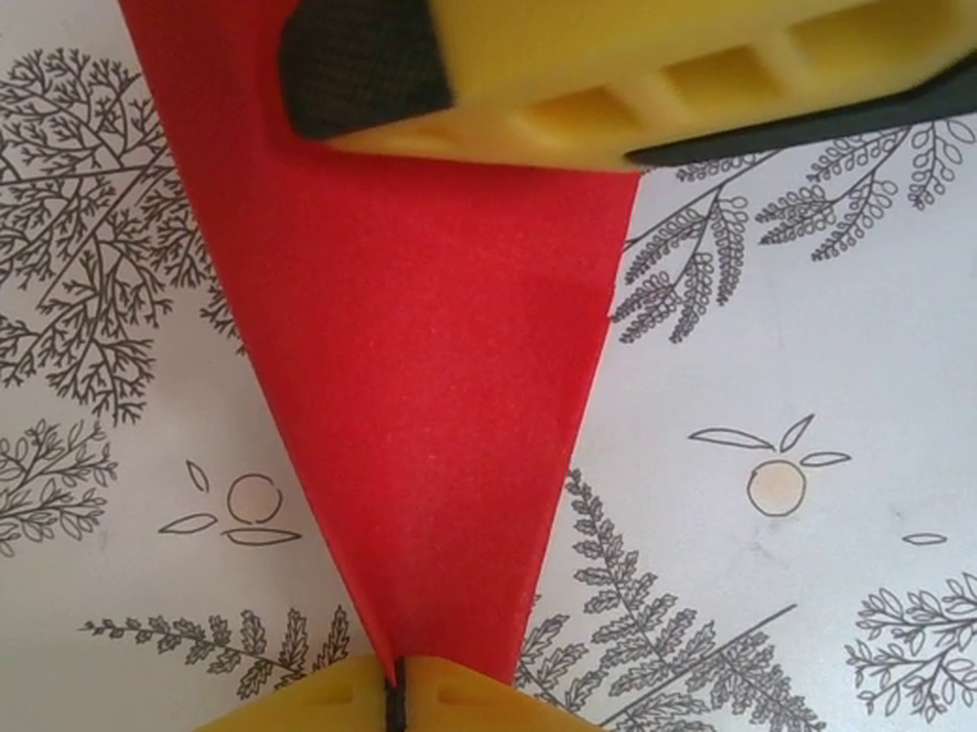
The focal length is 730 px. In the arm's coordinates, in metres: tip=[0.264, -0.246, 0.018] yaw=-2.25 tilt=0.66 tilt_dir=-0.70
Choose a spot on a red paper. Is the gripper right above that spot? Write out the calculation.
Red paper: pixel (419, 303)
Spot straight below the gripper: (395, 688)
Gap right in the picture ≈ 0.004 m
Gap up in the picture ≈ 0.051 m
Picture right, in the arm's axes = (cos(yaw), sin(yaw)) = (cos(-2.25), sin(-2.25)) = (-0.628, -0.778)
Picture up, in the arm's axes = (-sin(yaw), cos(yaw)) = (0.778, -0.628)
Move = gap right * picture right + gap up * picture up = 0.004 * (-0.628, -0.778) + 0.051 * (0.778, -0.628) = (0.037, -0.035) m
Target = tip + move = (0.264, -0.246) + (0.037, -0.035) = (0.301, -0.281) m
Length of the move = sqrt(0.037^2 + (-0.035)^2) = 0.051 m
Lined up (within 0.02 m)? 0.051 >= 0.02, so no
